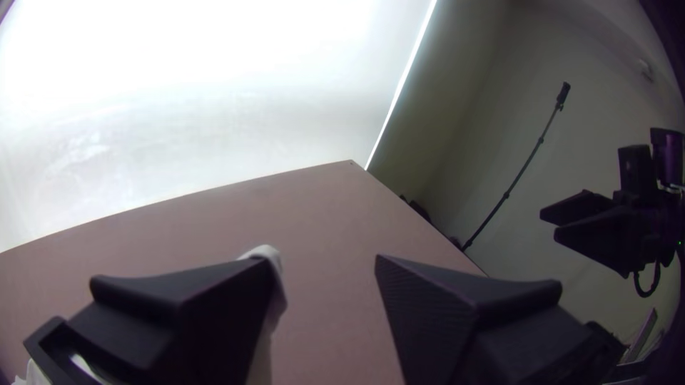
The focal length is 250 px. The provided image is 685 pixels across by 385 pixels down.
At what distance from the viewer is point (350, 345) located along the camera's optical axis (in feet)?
0.952

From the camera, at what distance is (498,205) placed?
1047 mm

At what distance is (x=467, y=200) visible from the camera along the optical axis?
1.620m

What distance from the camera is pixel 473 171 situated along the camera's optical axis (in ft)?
5.043

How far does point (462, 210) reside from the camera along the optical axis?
1665mm

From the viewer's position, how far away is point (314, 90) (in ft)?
1.998

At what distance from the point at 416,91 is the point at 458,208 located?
1128 mm

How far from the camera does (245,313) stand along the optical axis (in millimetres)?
71

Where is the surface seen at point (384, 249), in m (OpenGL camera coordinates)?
(0.114, -0.101, -0.462)

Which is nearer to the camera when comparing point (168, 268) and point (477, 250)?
point (168, 268)

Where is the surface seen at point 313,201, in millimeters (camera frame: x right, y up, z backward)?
(-25, -9, -516)

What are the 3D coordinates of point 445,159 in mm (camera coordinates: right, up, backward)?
(902, 283, -1680)

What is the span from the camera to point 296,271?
14.51 inches

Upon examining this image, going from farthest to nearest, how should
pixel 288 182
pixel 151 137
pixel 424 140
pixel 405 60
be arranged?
pixel 424 140
pixel 405 60
pixel 288 182
pixel 151 137

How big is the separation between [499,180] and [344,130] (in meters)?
1.296

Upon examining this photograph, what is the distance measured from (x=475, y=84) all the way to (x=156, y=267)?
1.772 meters

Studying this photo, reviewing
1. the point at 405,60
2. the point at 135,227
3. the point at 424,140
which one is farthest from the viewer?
the point at 424,140

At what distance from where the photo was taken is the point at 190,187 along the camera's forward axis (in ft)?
1.743

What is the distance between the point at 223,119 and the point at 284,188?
0.209 metres

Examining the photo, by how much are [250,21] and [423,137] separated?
3.575 ft

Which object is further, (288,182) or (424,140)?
(424,140)

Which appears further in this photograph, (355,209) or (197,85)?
(355,209)

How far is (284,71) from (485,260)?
1.857 m
